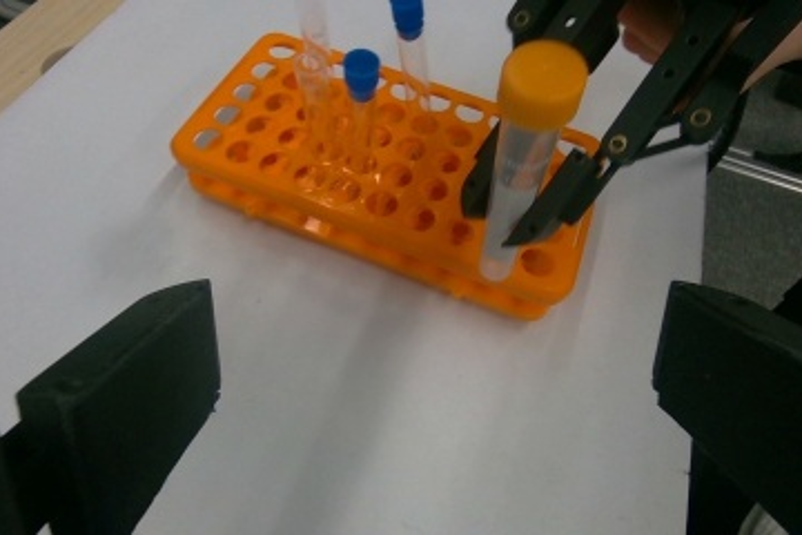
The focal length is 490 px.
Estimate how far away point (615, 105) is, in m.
0.383
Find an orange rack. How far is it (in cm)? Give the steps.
Location: (379, 212)
Opposite edges: (356, 255), (412, 111)
Apparent span = √((412 - 356)² + (255 - 111)²) = 155 px
Actual span ≈ 9.7 cm
Depth = focal length · actual span / apparent span = 490 · 9.7 / 155 = 30.7 cm
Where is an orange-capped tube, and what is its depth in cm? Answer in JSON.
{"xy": [544, 72], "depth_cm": 11.7}
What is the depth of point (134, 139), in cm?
34.2
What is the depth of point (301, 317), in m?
0.285
